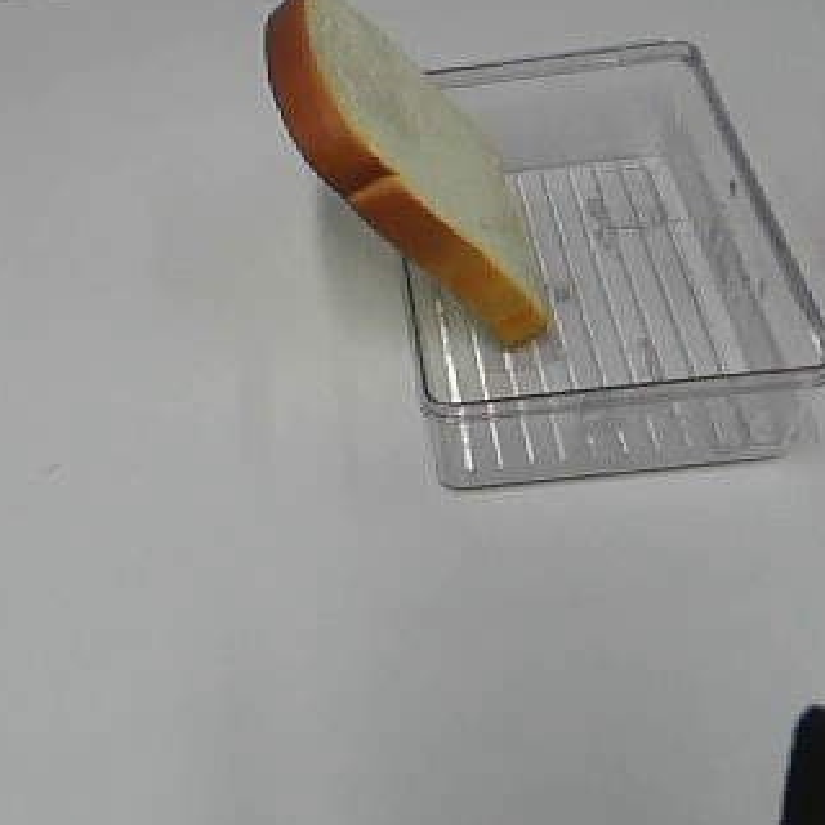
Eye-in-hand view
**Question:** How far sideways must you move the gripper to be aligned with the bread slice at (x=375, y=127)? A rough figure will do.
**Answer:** Just about 4 cm right.

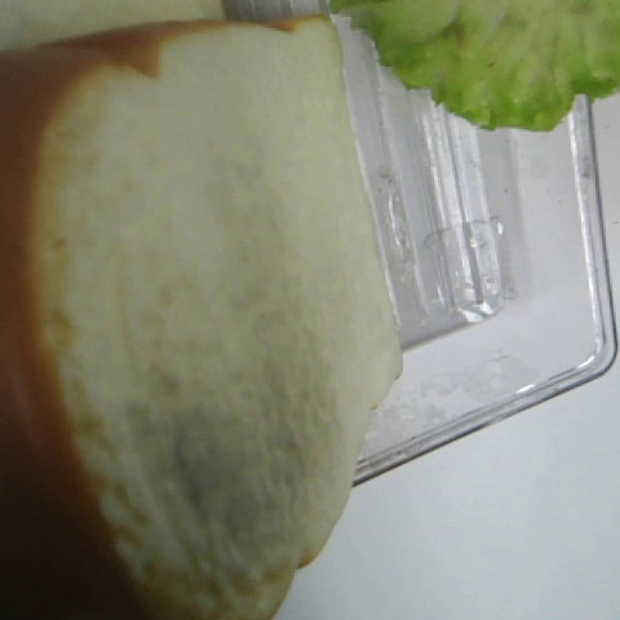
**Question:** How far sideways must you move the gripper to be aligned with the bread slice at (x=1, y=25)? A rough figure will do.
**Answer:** Just about 5 cm left.

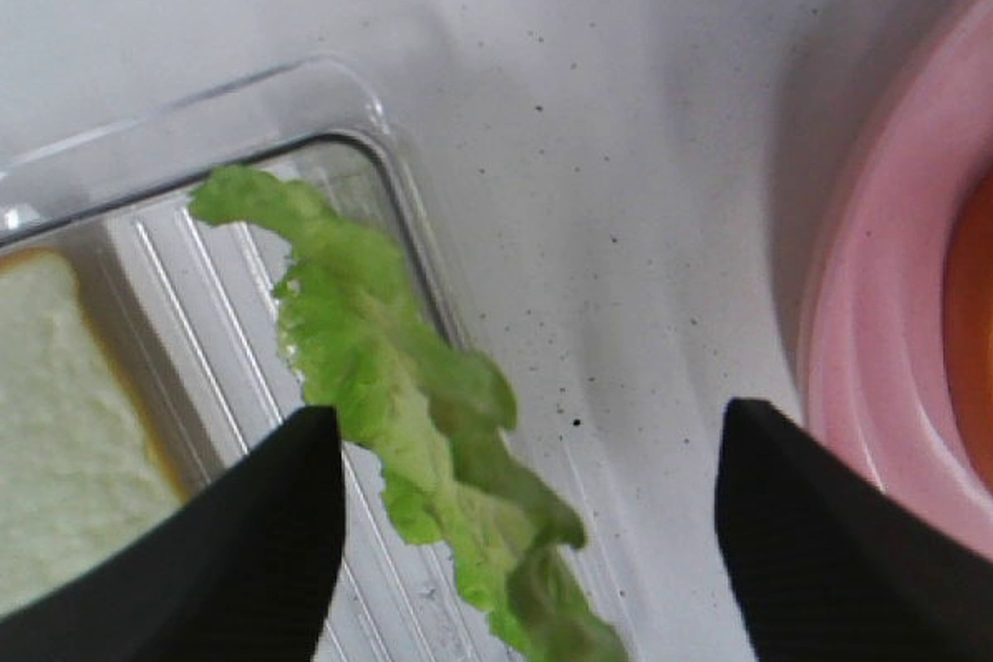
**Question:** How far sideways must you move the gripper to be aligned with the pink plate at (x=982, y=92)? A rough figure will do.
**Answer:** Just about 9 cm right.

